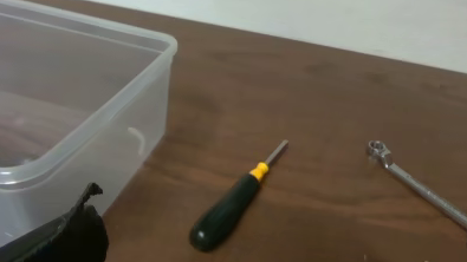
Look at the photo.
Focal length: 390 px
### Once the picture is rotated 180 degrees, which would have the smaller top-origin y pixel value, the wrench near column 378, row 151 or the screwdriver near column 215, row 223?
The screwdriver.

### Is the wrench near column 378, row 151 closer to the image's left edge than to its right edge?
No.

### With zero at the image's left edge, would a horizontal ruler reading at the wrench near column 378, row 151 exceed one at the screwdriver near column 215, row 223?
Yes.

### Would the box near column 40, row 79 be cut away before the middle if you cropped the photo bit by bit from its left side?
Yes.

